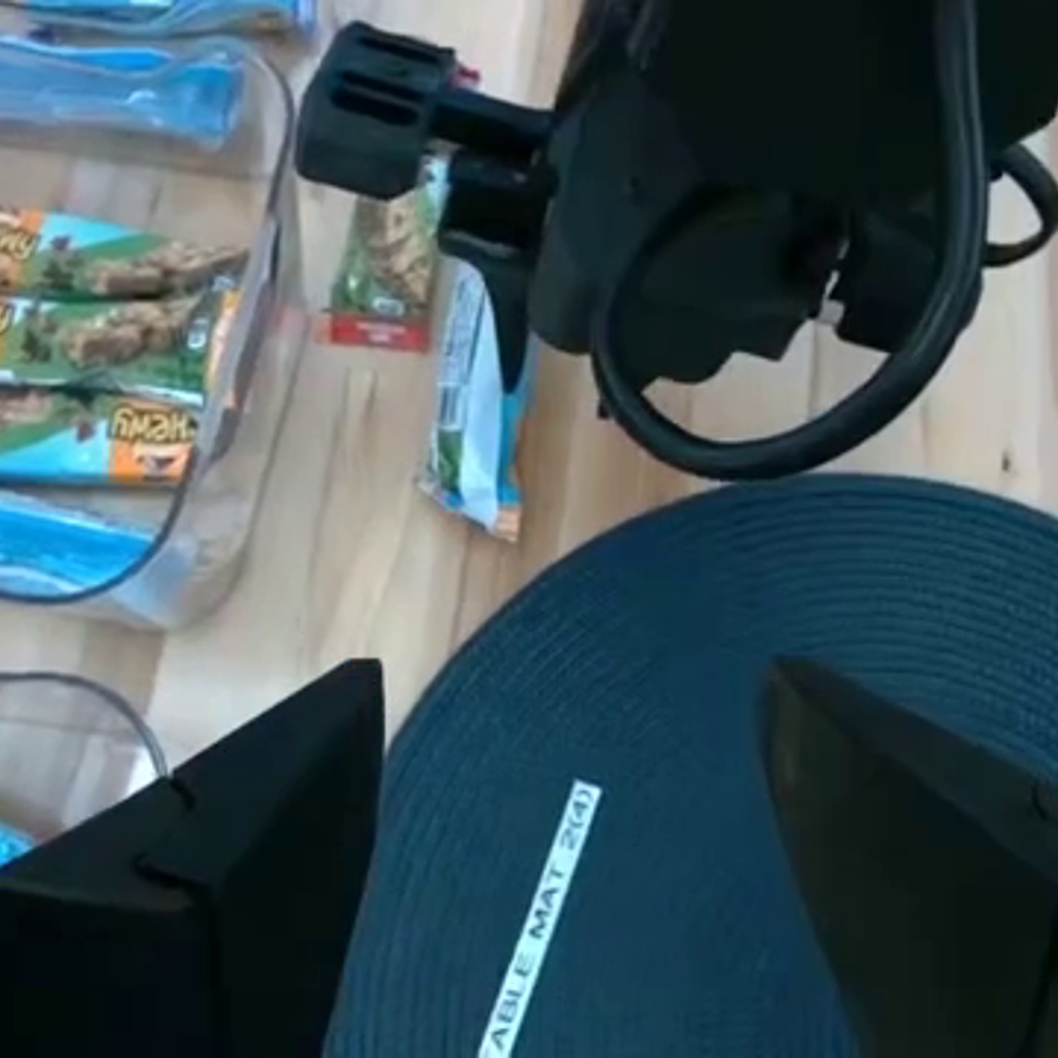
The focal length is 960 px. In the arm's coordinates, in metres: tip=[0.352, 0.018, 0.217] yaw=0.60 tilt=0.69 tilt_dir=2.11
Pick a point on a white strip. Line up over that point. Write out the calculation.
White strip: at (586, 794)
Going straight down, the gripper lands at: (490, 818)
Gap right in the image ≈ 0.032 m
Gap up in the image ≈ 0.008 m
Image right, in the arm's axes = (cos(yaw), sin(yaw)) = (cos(0.60), sin(0.60)) = (0.825, 0.565)
Image up, in the arm's axes = (-sin(yaw), cos(yaw)) = (-0.565, 0.825)
Move = gap right × image right + gap up × image up = 0.032 × (0.825, 0.565) + 0.008 × (-0.565, 0.825) = (0.022, 0.025) m
New position = tip + move = (0.352, 0.018) + (0.022, 0.025) = (0.374, 0.043) m
Length of the move = √(0.022² + 0.025²) = 0.033 m
Lined up to begin with (within 0.02 m)? 0.033 ≥ 0.02, so no
